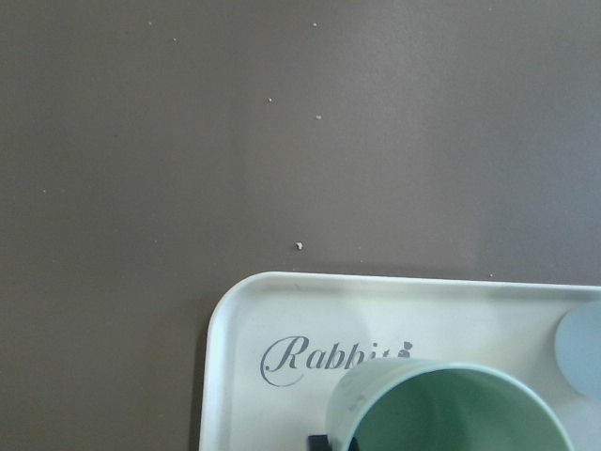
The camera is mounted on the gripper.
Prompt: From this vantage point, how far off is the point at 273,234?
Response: 25.5 cm

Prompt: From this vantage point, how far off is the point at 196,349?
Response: 24.0 cm

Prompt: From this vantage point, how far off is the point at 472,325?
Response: 26.3 cm

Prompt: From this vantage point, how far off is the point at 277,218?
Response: 25.7 cm

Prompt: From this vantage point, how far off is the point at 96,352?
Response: 23.2 cm

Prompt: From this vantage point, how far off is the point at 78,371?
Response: 22.9 cm

